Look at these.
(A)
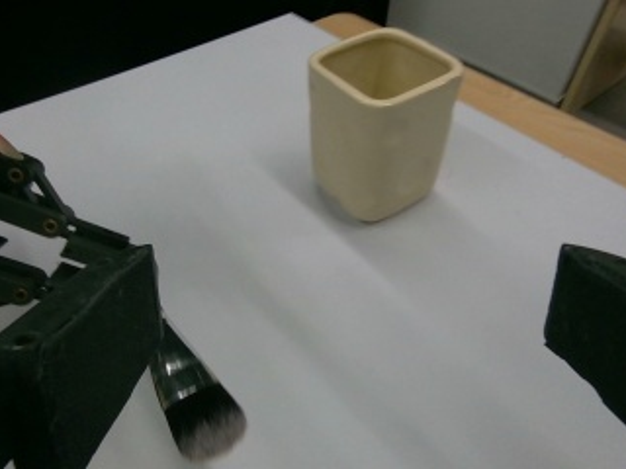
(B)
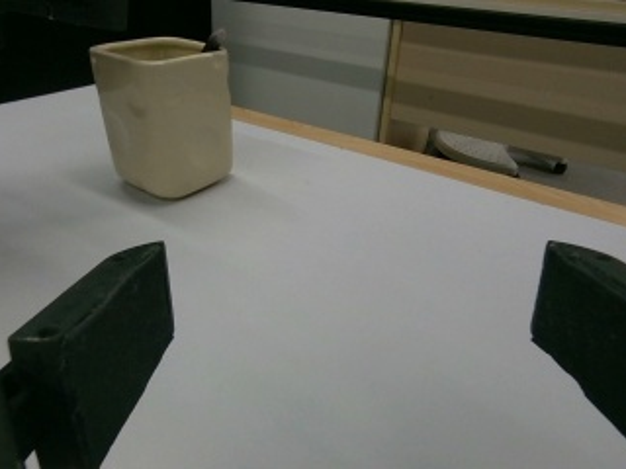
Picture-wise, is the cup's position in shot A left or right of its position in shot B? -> right
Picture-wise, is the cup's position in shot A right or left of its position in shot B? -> right
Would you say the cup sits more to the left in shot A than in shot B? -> no
